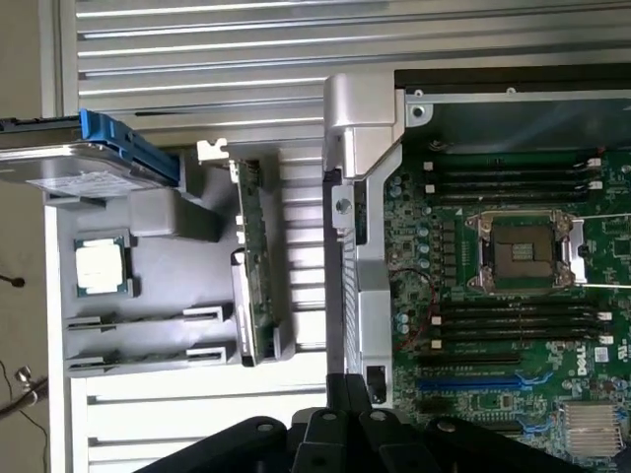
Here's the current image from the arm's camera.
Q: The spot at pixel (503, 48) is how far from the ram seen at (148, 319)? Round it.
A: 43 cm
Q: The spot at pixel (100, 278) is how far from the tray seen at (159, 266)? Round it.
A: 5 cm
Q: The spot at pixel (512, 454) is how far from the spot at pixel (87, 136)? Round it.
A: 24 cm
